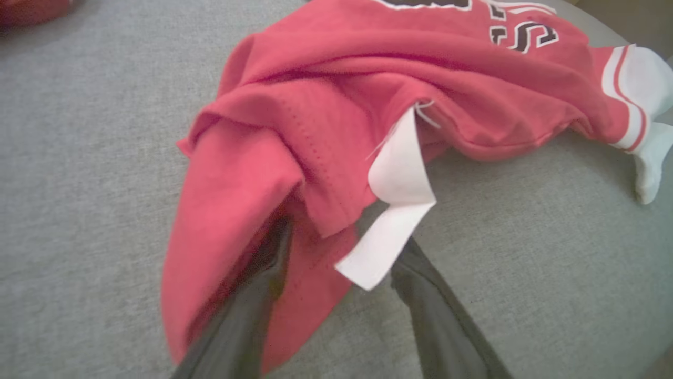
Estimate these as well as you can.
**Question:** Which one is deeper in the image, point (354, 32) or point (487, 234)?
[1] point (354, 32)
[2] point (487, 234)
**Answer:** [2] point (487, 234)

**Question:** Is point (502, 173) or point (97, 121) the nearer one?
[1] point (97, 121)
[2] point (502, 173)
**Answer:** [1] point (97, 121)

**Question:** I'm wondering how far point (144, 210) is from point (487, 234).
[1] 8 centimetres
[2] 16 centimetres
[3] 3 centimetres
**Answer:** [2] 16 centimetres

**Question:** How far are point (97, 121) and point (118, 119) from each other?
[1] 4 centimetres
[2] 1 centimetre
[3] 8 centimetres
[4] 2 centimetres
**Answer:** [2] 1 centimetre

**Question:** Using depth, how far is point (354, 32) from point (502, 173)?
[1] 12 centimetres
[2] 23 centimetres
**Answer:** [1] 12 centimetres

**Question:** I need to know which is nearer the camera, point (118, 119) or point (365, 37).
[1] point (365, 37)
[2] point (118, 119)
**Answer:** [1] point (365, 37)

